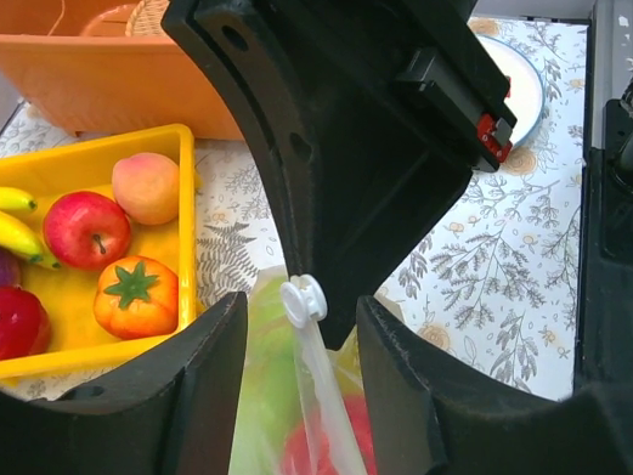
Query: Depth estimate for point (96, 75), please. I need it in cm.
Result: I'd say 46.2cm.
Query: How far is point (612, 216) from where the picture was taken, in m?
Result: That's 0.456m.
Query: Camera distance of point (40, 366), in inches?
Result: That's 15.0in.
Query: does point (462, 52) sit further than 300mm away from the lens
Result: No
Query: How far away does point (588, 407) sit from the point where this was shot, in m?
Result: Approximately 0.034m.
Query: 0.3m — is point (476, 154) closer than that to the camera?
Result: Yes
